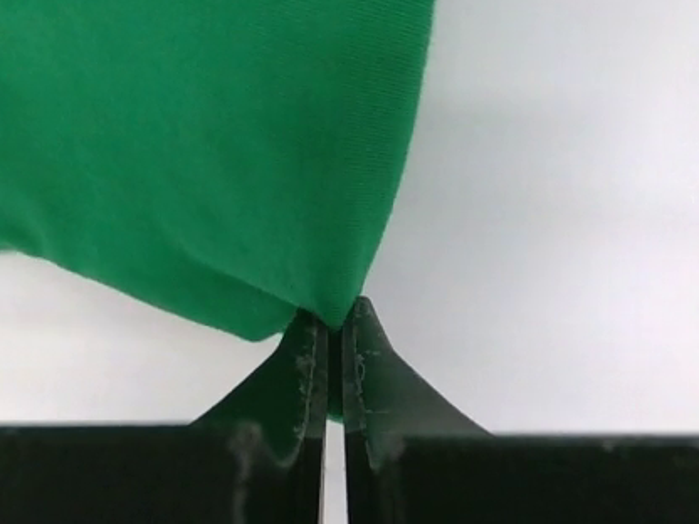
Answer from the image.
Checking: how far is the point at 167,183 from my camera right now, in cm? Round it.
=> Its depth is about 18 cm.
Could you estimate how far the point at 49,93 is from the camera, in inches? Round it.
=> Roughly 7 in from the viewpoint.
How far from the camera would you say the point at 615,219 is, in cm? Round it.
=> The depth is 18 cm.
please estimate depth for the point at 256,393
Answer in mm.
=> It's about 91 mm away.
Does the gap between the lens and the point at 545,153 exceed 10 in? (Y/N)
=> N
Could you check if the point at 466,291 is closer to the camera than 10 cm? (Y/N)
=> N
